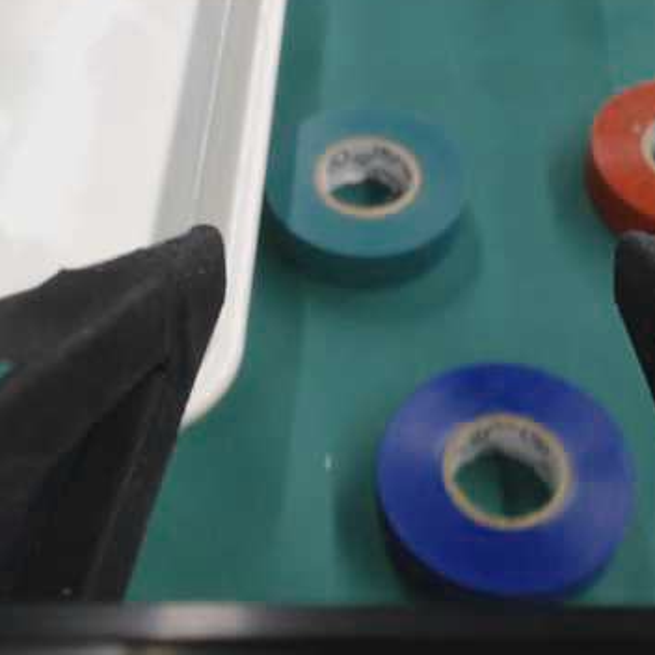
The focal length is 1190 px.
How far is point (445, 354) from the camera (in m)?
0.39
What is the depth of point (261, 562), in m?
0.34
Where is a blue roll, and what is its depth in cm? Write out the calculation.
Pixel: (516, 410)
Edges: (376, 480), (631, 480)
Apparent span = 631 − 376 = 255 px
True span ≈ 7.3 cm
Distance from the camera = focal length × true span ÷ apparent span = 1190 × 7.3 ÷ 255 = 34.1 cm
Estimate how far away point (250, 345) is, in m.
0.39
